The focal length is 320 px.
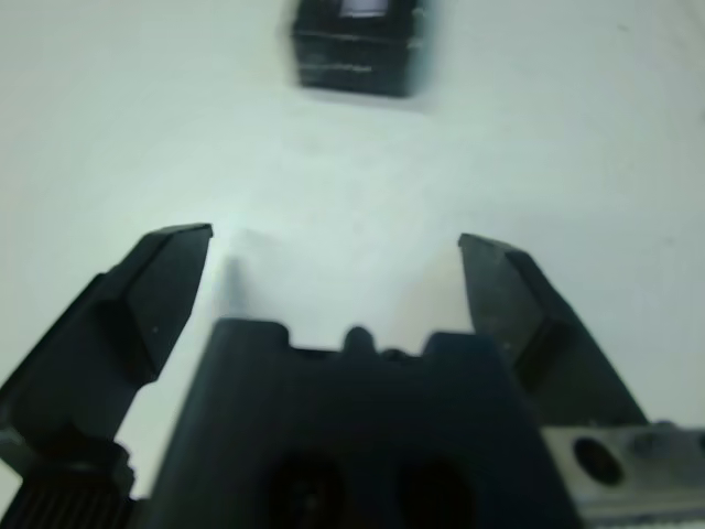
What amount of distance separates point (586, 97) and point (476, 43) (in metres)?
0.06

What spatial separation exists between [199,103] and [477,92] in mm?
145

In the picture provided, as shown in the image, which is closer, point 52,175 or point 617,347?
point 617,347

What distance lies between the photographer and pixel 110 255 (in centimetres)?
15.1

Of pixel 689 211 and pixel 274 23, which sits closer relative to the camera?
pixel 689 211

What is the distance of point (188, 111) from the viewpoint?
6.91 inches

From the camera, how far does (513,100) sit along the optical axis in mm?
155

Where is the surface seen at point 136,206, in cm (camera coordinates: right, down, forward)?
(-9.8, -3.0, 15.9)

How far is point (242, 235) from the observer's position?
0.485 ft

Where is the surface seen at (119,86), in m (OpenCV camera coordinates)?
(-0.125, -0.104, 0.185)

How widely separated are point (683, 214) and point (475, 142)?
9.0 cm

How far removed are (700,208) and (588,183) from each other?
0.155 feet

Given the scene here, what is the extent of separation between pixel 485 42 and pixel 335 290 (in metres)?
0.15

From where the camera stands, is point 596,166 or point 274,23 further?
point 274,23

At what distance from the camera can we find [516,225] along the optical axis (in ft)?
0.45

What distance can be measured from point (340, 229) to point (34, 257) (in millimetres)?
148

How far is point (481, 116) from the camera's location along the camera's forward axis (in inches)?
6.04

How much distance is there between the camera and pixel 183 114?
17.5 cm

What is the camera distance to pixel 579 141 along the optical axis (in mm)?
145

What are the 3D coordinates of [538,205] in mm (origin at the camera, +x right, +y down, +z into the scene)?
(86, -26, 138)

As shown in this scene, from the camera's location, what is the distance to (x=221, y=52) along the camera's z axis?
0.614 ft
